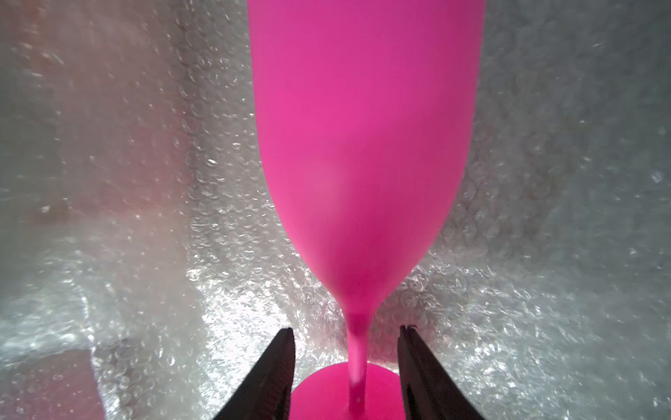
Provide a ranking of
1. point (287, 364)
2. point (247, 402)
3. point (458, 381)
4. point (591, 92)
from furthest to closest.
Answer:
1. point (458, 381)
2. point (591, 92)
3. point (287, 364)
4. point (247, 402)

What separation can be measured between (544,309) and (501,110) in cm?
9.7

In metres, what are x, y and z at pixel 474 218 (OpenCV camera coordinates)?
(0.072, 0.005, 0.125)

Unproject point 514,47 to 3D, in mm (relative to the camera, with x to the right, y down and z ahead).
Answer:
(86, -73, 115)

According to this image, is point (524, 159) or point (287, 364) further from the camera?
point (524, 159)

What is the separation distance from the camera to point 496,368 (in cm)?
12.7

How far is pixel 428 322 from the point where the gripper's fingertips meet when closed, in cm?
6.6

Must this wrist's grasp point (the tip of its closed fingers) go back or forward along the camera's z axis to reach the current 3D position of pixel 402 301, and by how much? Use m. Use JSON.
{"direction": "forward", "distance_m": 0.043}

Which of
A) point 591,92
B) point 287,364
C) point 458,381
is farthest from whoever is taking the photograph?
point 458,381

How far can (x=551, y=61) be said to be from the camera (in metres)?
0.111

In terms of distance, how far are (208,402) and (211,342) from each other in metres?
0.043

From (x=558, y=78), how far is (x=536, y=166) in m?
0.039

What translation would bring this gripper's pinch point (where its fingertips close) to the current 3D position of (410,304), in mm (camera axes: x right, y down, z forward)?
(41, 2, 42)

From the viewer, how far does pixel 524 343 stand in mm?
123

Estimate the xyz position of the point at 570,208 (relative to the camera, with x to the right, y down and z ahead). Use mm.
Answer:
(111, 0, 113)

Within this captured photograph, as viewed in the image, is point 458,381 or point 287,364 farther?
point 458,381

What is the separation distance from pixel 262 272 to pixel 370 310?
0.287 feet

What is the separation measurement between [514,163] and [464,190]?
26 millimetres

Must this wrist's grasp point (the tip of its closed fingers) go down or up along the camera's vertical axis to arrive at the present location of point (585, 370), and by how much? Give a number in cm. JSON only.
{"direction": "down", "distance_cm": 2.5}

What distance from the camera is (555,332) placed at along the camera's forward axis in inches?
4.68

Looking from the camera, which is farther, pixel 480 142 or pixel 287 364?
pixel 480 142

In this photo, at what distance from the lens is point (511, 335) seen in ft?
0.407

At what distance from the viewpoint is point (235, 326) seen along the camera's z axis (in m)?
0.156

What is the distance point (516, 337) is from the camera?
12.4 cm

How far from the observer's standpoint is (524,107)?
0.378ft

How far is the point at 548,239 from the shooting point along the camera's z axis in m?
0.117

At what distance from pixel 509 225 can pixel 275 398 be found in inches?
4.99
